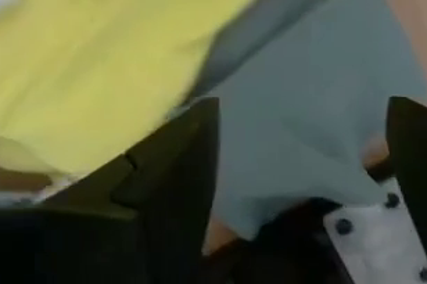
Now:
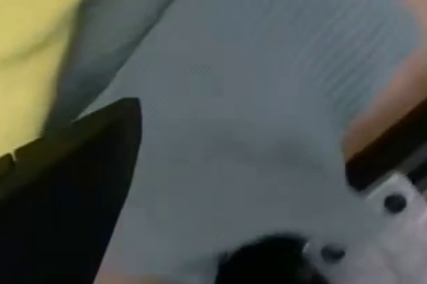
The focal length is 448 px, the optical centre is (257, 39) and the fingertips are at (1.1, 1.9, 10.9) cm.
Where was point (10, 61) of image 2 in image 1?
[184, 49]
